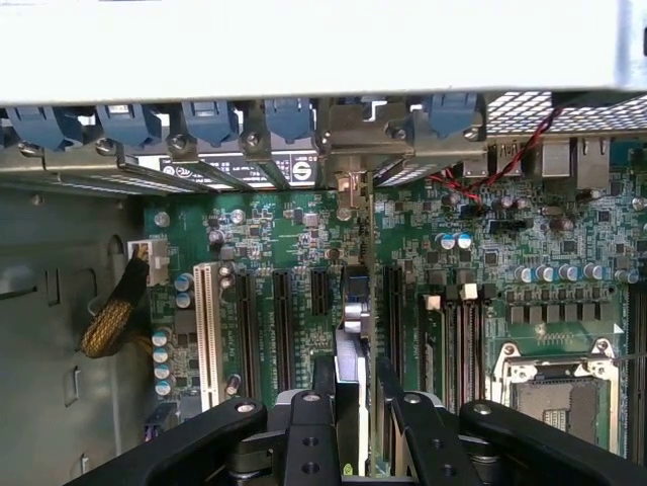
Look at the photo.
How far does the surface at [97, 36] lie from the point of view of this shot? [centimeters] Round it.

7 centimeters.

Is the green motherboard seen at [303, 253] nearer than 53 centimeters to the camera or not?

Yes.

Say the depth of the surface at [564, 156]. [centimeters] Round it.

19 centimeters.

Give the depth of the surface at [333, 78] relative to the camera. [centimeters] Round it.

7 centimeters.

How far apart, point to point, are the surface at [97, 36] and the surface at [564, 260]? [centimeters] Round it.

24 centimeters.

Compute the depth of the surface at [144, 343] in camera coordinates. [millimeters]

219 millimeters.

